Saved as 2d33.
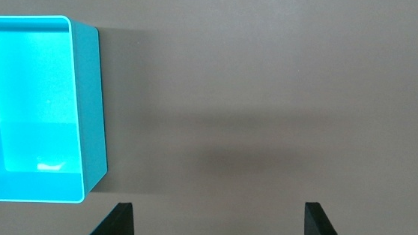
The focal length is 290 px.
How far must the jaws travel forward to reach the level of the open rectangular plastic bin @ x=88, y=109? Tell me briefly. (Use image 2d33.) About 14.0 inches.
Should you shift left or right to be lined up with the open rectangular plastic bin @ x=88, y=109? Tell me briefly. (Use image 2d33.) Left, as far as I can tell.
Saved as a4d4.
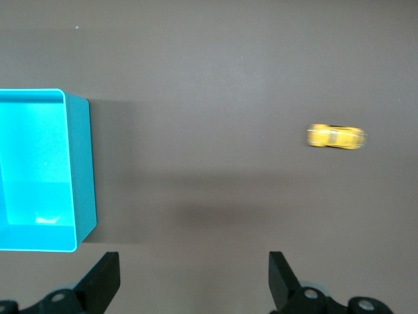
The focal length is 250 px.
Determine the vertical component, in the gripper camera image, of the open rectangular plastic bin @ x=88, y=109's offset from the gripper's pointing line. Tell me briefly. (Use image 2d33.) You need 0.3 inches up.
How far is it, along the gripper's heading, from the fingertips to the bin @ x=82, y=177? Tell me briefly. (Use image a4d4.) Looks like 14.3 inches.
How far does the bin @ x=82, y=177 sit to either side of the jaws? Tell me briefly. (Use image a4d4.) Estimate: 10.2 inches to the left.
